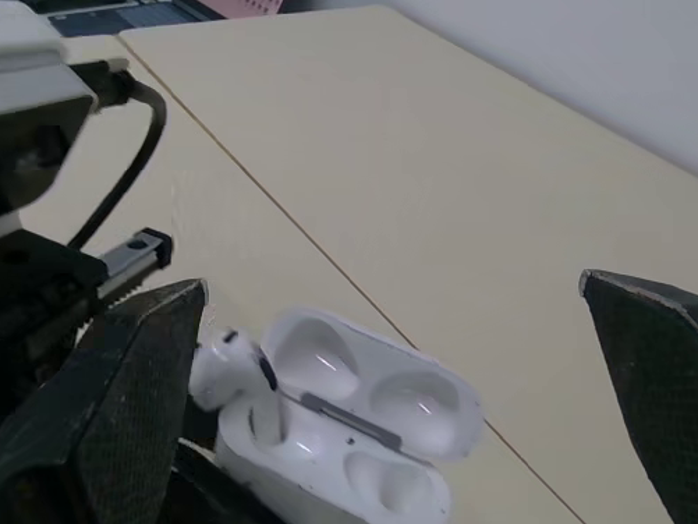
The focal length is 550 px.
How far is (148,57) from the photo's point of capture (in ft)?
1.799

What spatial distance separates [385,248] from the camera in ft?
1.264

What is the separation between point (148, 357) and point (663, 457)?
0.074m

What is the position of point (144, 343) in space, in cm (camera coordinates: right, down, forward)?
(-2.8, 1.1, 7.5)

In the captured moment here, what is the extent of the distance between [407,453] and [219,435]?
0.045 m

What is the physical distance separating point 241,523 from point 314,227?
0.273 metres

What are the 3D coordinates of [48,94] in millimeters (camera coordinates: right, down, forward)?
(-63, -35, 111)

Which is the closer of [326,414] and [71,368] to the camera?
[71,368]

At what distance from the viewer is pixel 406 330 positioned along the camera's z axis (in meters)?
0.332

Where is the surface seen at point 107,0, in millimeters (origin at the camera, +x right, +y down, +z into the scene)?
(-433, -468, 948)

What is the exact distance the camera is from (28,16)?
0.120 meters

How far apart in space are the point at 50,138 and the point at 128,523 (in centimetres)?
8.8

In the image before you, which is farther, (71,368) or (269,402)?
(269,402)

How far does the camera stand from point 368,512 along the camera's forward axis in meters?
0.121

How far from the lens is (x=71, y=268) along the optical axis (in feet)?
0.456

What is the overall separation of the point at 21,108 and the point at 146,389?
67 millimetres

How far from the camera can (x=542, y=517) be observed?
10.18 inches

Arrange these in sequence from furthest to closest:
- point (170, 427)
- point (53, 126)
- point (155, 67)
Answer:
point (155, 67) > point (53, 126) > point (170, 427)

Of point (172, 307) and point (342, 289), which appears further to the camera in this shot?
point (342, 289)

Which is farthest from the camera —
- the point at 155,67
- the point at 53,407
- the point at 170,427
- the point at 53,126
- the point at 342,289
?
the point at 155,67

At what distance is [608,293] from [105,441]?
79mm

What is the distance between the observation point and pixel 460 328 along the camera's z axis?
1.116ft

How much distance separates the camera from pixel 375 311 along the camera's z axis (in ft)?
1.120
